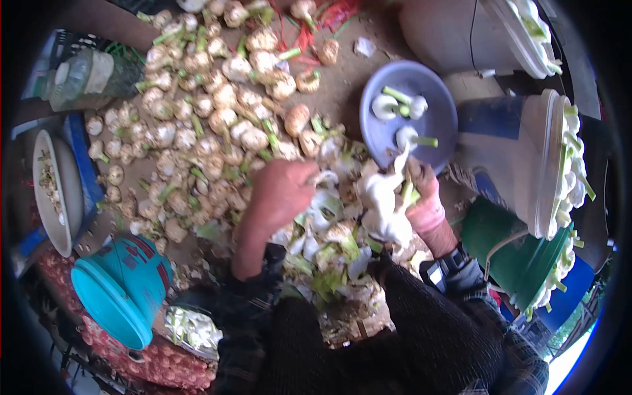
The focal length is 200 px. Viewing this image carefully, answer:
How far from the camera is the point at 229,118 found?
32.3cm

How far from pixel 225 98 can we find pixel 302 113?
142mm

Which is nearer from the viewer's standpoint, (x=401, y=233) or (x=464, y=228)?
(x=401, y=233)

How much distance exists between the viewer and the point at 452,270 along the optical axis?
0.856 feet

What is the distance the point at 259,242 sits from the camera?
0.709 feet

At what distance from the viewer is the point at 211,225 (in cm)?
38.8

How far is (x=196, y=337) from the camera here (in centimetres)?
43.3

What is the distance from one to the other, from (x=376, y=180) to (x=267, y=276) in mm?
195

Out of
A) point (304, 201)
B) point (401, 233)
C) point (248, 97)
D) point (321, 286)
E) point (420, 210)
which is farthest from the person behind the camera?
point (401, 233)

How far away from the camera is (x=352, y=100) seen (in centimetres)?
38.0

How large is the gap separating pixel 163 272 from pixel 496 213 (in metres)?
0.960

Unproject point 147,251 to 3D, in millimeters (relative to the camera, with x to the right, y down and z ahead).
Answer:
(-444, 143, 387)

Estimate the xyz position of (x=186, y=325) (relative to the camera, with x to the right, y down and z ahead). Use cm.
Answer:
(-38.4, 38.2, 42.7)

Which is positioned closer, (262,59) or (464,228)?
(262,59)

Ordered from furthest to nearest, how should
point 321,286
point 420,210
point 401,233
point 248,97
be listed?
point 401,233 → point 321,286 → point 248,97 → point 420,210

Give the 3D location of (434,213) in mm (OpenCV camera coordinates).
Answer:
(186, 23, 269)

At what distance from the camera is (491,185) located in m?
0.296

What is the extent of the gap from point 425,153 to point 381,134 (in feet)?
0.403

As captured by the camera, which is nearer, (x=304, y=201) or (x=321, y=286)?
(x=304, y=201)

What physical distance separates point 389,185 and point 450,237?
0.154m

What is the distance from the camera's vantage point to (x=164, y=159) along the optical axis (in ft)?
1.046

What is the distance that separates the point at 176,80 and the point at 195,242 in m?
0.380

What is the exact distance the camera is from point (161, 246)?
0.391 metres
